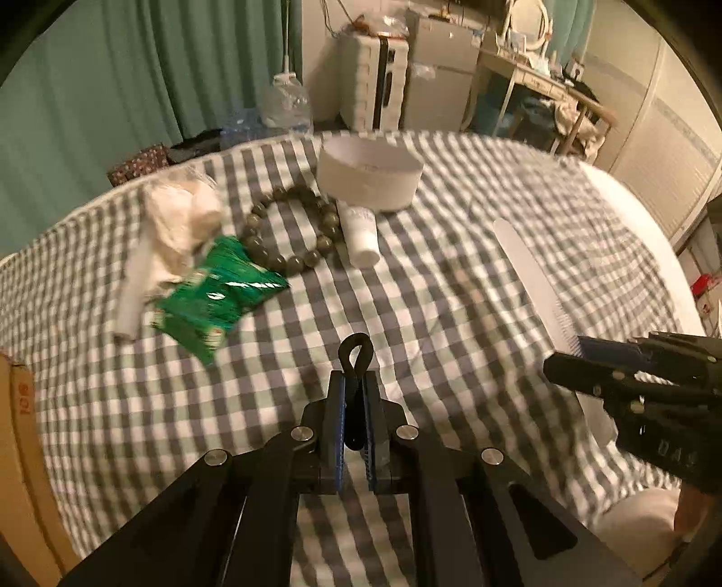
Measured from the camera, the point at [399, 90] is 42 inches away.
Measured from the camera, the point at [264, 438] is 5 inches away.
Measured from the camera, the point at [473, 373] is 6 inches away.
Measured from the camera, the point at [148, 435] is 5 inches away.
Measured from the camera, the point at [271, 135] is 42 inches away.
Measured from the camera, the point at [404, 395] is 6 inches away.
The point at [264, 438] and the point at [404, 395] sit about 3 inches from each other.
